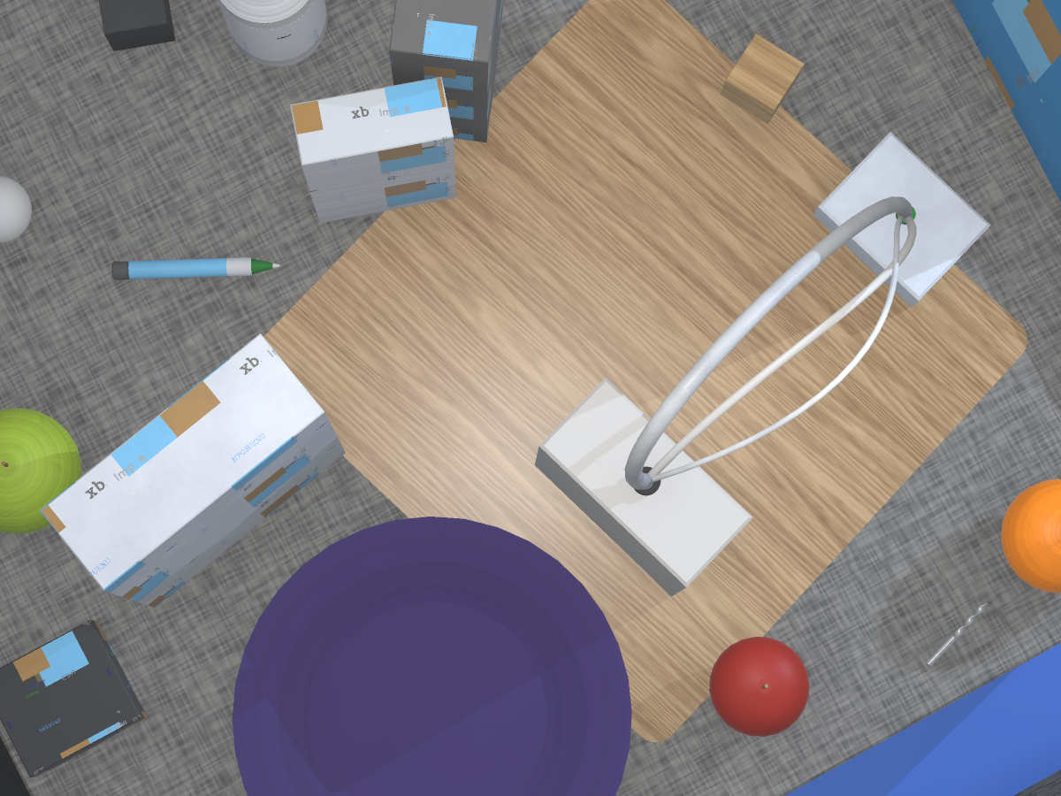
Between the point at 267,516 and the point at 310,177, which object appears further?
the point at 267,516

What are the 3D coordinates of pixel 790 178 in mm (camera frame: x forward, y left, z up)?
(1629, -174, 148)

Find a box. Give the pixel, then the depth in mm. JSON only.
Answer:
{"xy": [377, 149], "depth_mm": 1448}

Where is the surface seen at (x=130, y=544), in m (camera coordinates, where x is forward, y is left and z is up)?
(1.368, 0.226, -0.083)

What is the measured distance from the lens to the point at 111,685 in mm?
1546

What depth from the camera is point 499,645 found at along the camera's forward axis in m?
1.580

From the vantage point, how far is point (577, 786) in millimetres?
1561

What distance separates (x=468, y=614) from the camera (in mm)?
1582

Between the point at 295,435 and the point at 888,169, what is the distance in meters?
0.464

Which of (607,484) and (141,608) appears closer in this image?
(607,484)

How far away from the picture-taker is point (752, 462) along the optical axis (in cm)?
160.3

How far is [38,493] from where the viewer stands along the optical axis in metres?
1.524

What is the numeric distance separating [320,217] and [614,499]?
28.8 cm

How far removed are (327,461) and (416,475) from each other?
6.4 centimetres

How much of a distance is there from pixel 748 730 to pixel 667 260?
31.7cm

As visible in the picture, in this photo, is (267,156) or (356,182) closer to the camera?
(356,182)

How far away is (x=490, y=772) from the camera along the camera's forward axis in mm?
1569

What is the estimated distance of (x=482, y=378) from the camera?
63.26 inches
